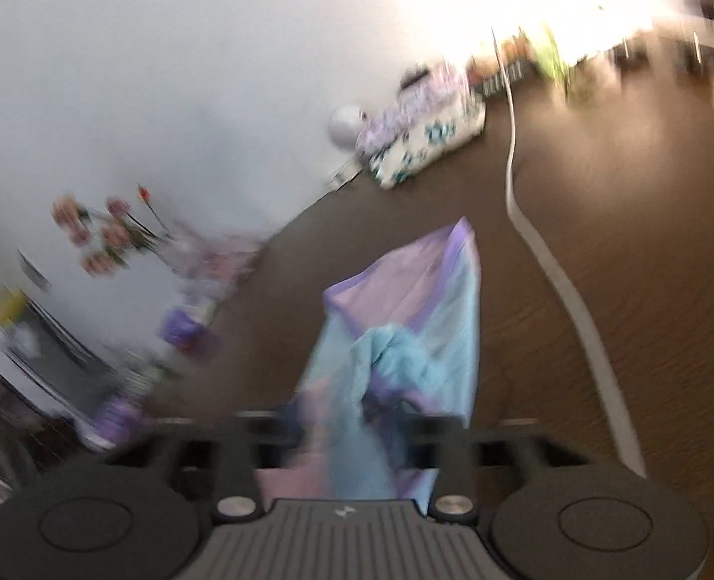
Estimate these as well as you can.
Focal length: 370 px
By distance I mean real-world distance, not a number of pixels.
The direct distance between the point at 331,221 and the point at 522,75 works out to 40 cm.
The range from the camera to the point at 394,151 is 47 cm.
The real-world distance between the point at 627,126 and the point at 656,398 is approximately 23 cm.
